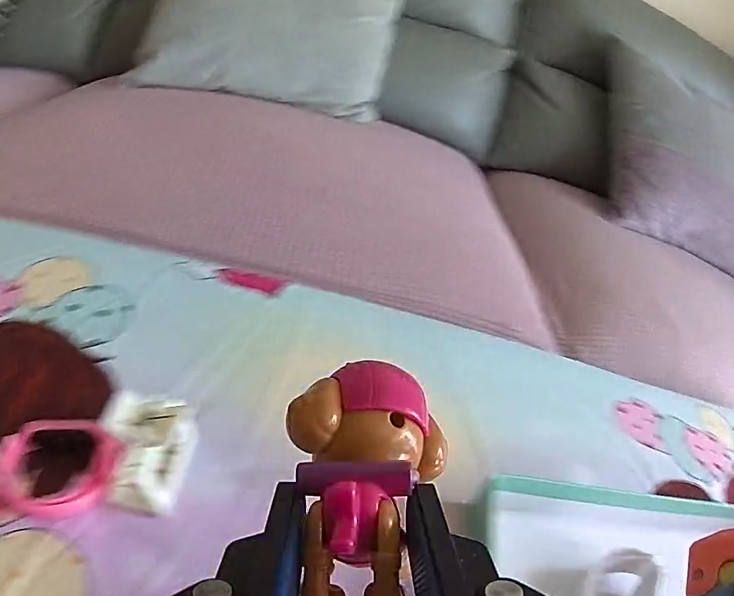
Question: What's the camera depth reading for the pink cap at pixel (385, 388)? Use m. Round it. Format: JSON
Answer: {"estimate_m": 0.13}

Question: Do you think the white hair clip at pixel (152, 453) or the box at pixel (620, 501) is closer to the camera? Format: JSON
Answer: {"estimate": "white hair clip"}

Question: Give an estimate of the distance between the pink cap at pixel (385, 388) and the box at pixel (620, 501). Use m. Round it. Format: JSON
Answer: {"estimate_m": 0.22}

Question: How far is the white hair clip at pixel (152, 453) located from the spot at pixel (243, 589)? Use m. Round it. Format: JSON
Answer: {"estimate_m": 0.17}

Question: Work out whether the spot at pixel (243, 589) or the spot at pixel (597, 411) is the more distant one. Format: JSON
Answer: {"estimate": "spot at pixel (597, 411)"}

